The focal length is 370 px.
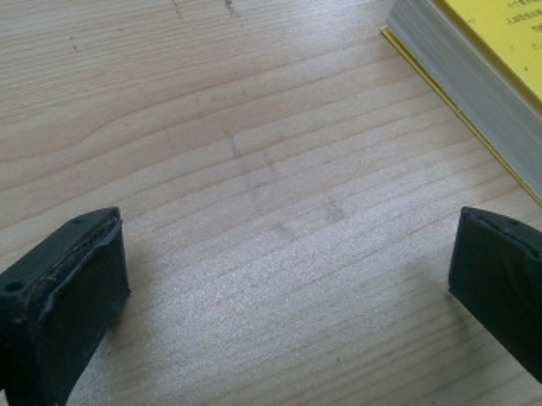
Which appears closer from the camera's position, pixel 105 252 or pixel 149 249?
pixel 105 252

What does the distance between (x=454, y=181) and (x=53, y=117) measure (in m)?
0.136

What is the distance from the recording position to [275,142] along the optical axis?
12.3 cm

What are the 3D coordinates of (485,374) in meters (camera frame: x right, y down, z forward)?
(0.055, 0.044, 0.098)

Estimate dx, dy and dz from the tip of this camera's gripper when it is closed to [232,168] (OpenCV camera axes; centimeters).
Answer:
(-1.5, -1.9, 0.4)

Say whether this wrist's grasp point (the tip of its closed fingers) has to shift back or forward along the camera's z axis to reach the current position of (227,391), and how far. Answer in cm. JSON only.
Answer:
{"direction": "back", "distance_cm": 2.3}

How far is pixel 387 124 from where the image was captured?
0.130m

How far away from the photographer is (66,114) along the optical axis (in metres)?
0.123

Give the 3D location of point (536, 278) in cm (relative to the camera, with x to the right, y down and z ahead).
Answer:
(4.8, 1.4, 7.0)

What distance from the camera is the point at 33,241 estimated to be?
4.07 inches

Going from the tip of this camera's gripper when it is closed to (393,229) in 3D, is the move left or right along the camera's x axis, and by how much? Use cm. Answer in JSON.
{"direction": "right", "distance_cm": 3.5}

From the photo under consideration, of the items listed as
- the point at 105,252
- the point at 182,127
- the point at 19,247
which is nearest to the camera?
the point at 105,252

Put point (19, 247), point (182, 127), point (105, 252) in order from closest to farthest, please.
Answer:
point (105, 252) → point (19, 247) → point (182, 127)

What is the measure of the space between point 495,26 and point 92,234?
0.131 meters

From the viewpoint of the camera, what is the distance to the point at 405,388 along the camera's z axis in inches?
3.73

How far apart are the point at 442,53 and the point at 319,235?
0.078 m

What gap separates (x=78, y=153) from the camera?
0.117 metres

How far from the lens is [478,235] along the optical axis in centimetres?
8.2

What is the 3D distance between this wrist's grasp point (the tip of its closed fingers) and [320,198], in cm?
1.6

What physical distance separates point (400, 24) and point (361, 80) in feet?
0.088

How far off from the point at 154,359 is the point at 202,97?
0.086 metres

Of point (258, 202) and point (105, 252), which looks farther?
point (258, 202)

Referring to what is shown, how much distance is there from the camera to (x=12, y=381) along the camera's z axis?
0.057 meters

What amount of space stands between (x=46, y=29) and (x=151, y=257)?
0.350ft

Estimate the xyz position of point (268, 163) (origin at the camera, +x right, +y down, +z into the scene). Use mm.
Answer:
(-1, -13, 120)

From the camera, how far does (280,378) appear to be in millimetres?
93

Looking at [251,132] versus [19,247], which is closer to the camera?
[19,247]
